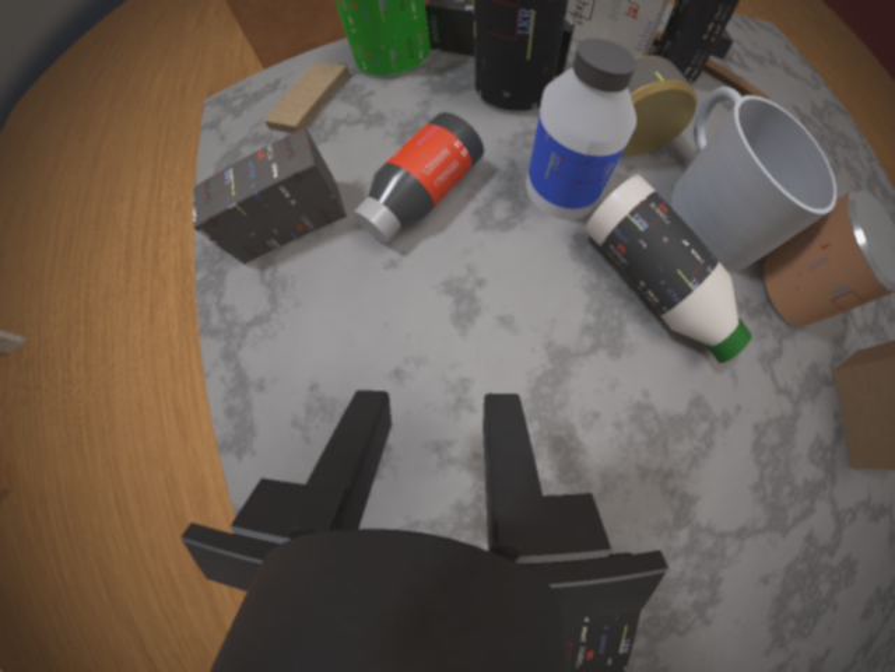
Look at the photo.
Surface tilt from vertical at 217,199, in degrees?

90

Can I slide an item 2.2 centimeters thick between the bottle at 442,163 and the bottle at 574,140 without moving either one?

Yes

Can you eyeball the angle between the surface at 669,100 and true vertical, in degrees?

0

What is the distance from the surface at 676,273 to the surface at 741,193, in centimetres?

7.0

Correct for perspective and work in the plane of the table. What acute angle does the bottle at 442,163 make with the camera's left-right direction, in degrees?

52

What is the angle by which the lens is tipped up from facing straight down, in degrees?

13

